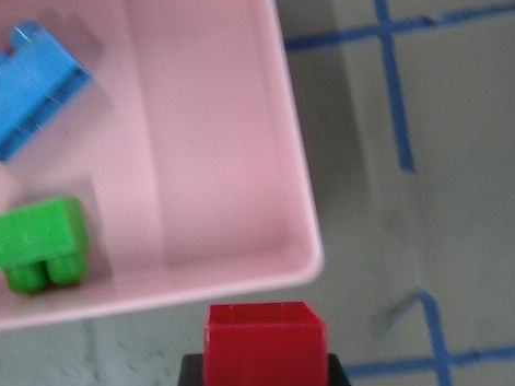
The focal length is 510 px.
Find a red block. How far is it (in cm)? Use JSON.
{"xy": [265, 360], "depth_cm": 13.2}
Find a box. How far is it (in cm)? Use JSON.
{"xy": [177, 149], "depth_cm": 38.6}
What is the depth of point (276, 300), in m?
0.373
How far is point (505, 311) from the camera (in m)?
0.348
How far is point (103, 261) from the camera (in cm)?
38.2
